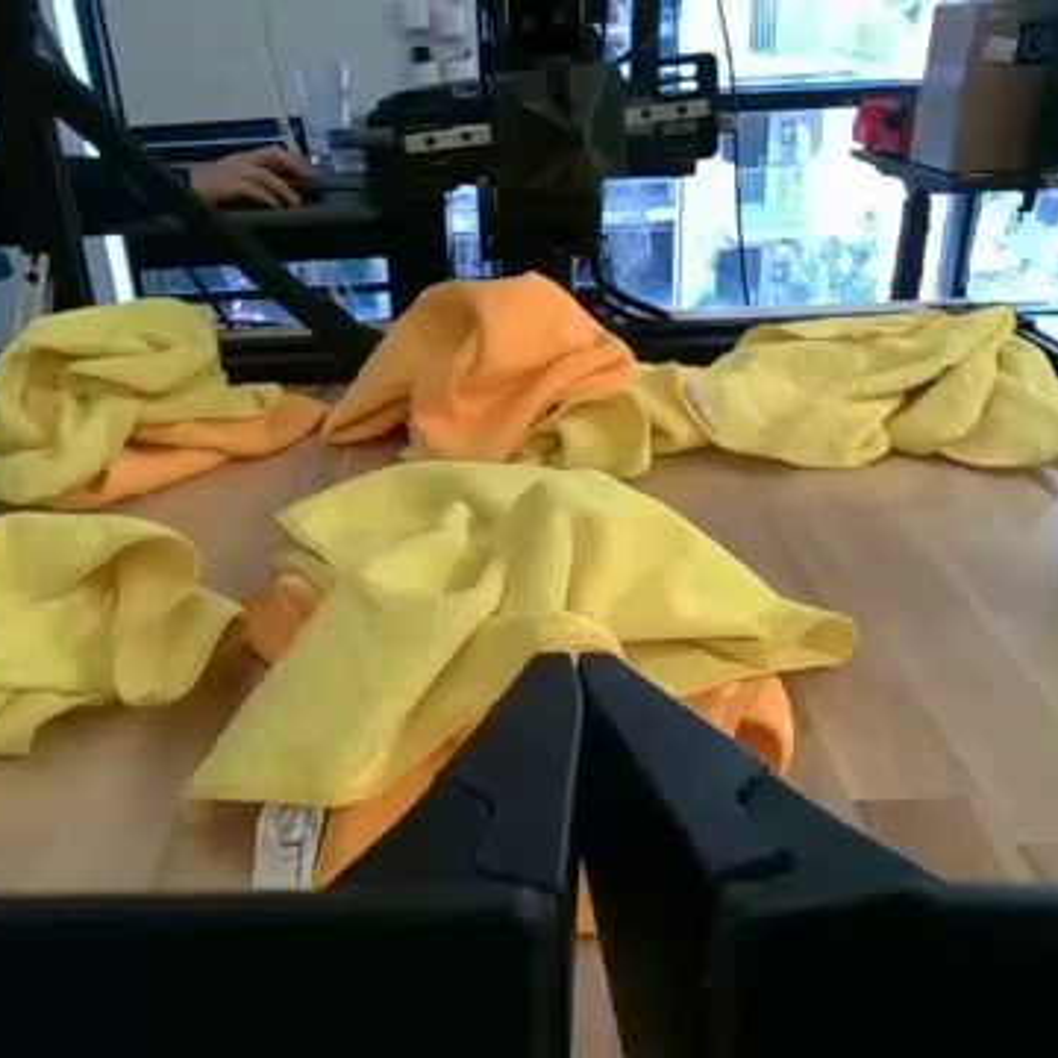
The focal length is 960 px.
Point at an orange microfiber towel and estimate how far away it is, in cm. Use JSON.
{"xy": [498, 354], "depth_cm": 54.1}
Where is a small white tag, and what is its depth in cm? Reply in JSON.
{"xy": [289, 824], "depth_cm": 30.5}
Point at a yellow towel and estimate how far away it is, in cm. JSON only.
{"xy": [16, 618], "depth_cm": 38.5}
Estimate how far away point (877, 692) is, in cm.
37.1
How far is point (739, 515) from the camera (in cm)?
51.2
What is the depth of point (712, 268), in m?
3.652
